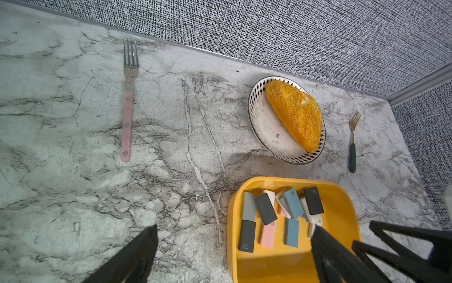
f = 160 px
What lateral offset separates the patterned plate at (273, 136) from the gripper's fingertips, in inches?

right: 3.7

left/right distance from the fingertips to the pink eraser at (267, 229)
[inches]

right: 2.5

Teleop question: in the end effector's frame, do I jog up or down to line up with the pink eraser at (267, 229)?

down

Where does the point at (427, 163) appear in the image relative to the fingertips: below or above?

above

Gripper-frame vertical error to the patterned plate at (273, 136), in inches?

down: 2.2

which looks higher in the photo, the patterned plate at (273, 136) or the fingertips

the patterned plate at (273, 136)

